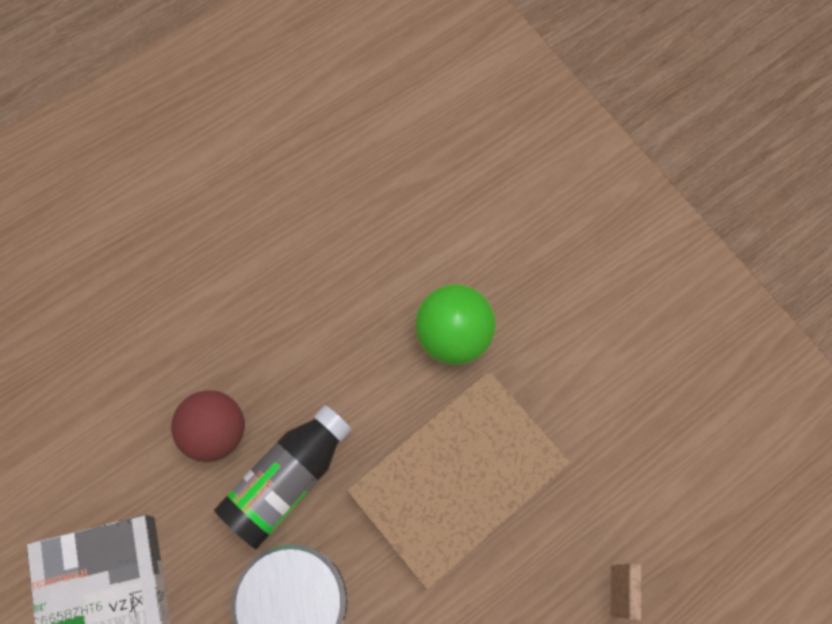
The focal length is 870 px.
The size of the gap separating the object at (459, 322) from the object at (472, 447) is 1.4 cm.
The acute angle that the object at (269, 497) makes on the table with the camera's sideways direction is 49°.
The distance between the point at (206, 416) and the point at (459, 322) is 20.8 cm.
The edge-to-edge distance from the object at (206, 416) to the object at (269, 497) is 2.1 cm.
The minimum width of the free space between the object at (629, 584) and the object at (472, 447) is 8.1 cm.
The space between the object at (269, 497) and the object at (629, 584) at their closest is 23.3 cm.
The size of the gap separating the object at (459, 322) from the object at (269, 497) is 8.7 cm.
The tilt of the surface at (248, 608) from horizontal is 0°.
